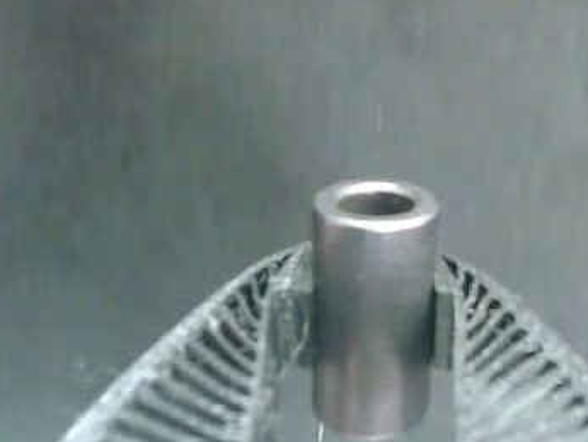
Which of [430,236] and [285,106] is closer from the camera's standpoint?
[430,236]

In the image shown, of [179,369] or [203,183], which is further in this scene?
[203,183]

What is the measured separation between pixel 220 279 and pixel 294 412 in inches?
1.47

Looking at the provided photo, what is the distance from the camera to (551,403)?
0.091 m

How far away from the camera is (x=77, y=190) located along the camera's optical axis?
0.210m

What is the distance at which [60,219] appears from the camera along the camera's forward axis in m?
0.208

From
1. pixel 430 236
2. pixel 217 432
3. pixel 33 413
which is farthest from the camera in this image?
pixel 33 413

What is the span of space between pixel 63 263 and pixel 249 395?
12.1cm

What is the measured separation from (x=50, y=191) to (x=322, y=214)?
0.117m

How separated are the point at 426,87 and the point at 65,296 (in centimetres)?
10.7

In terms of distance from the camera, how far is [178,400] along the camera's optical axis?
9.6 cm

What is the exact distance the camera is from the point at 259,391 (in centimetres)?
9.7

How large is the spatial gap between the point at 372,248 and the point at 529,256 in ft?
0.317

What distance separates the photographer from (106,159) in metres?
0.211

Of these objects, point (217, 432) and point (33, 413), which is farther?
point (33, 413)

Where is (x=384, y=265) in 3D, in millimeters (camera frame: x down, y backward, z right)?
(6, -113, 13)

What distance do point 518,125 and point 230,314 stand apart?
0.120 metres

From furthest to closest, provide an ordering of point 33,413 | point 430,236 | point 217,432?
point 33,413 > point 430,236 > point 217,432

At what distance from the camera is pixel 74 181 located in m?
0.210

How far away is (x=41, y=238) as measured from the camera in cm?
20.8

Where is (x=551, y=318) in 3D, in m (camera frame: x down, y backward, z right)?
(0.025, -0.191, 0.064)

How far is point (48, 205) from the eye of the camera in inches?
8.24

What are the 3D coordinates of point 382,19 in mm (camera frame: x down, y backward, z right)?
(-57, -214, 25)
